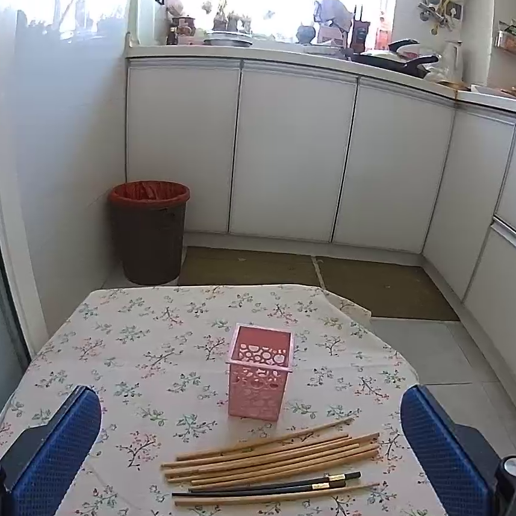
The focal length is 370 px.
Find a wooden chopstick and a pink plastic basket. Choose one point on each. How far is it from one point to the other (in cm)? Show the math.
Wooden chopstick: pixel (277, 439), depth: about 44.1 cm
Pink plastic basket: pixel (258, 368), depth: about 42.2 cm
Offset in the image plane: about 10.1 cm
Depth offset = 44.1 - 42.2 = 1.9 cm
Straight-line distance = sqrt(offset in the image plane^2 + depth offset^2) = sqrt(10.1^2 + 1.9^2) = 10.3 cm
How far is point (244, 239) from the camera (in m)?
1.443
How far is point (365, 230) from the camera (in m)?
1.412
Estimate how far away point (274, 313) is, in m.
0.672
